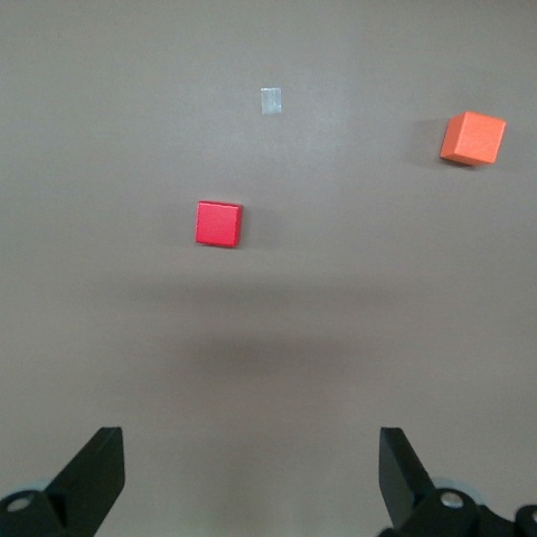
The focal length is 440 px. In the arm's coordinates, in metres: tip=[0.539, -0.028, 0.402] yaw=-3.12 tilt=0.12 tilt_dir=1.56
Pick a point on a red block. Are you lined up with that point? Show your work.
Red block: pixel (217, 218)
Spot straight below the gripper: (272, 255)
Gap right in the image ~ -0.062 m
Gap up in the image ~ 0.052 m
Image right, in the arm's axes = (cos(yaw), sin(yaw)) = (cos(-3.12), sin(-3.12)) = (-1.000, -0.022)
Image up, in the arm's axes = (-sin(yaw), cos(yaw)) = (0.022, -1.000)
Move = gap right * image right + gap up * image up = -0.062 * (-1.000, -0.022) + 0.052 * (0.022, -1.000) = (0.063, -0.051) m
Goal = tip + move = (0.539, -0.028) + (0.063, -0.051) = (0.602, -0.079) m
Length of the move = sqrt(0.063**2 + (-0.051)**2) = 0.081 m
Lined up (within 0.02 m)? 0.081 >= 0.02, so no
